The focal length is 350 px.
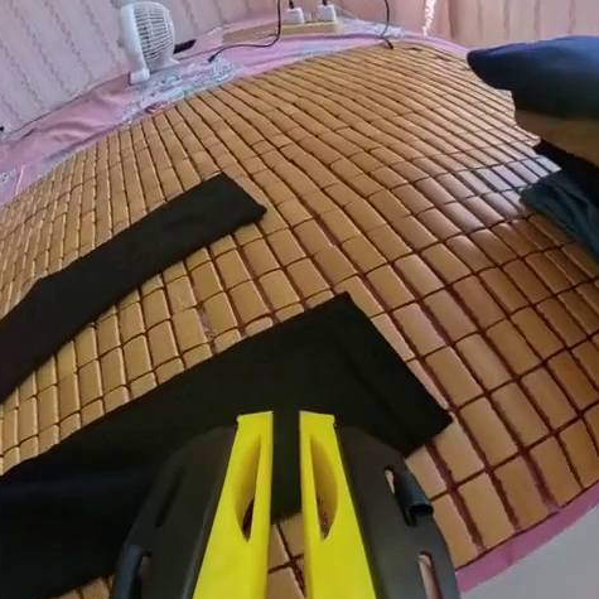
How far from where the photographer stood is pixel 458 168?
33.9 centimetres

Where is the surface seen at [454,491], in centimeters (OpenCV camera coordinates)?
(8.4, 9.5, 15.7)

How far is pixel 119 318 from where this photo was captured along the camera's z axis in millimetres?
287

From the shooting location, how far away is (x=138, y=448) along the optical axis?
20.2cm

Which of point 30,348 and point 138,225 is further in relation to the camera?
point 138,225

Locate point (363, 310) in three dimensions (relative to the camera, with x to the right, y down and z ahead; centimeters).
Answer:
(4.3, 0.7, 24.2)

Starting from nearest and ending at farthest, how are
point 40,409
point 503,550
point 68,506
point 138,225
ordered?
1. point 503,550
2. point 68,506
3. point 40,409
4. point 138,225

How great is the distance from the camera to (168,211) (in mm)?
365

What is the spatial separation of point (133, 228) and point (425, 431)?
0.340 m

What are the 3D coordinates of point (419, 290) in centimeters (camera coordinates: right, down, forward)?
(8.3, -0.9, 24.5)

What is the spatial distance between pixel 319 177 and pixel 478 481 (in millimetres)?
304

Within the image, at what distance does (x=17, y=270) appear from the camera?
407mm

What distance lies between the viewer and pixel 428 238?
27.6 cm

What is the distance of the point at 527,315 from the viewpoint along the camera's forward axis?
218mm

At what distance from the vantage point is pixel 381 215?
30.4 cm

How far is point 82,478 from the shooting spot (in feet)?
0.627

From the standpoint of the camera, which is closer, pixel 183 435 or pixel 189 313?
pixel 183 435

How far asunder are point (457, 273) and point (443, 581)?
229 millimetres

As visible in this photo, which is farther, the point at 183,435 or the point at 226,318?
the point at 226,318

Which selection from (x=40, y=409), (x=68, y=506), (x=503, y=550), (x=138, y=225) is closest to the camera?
(x=503, y=550)

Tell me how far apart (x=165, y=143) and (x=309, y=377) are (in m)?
0.474

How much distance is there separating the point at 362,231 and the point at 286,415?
0.165 metres

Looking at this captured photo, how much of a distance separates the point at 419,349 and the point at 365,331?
0.037 m
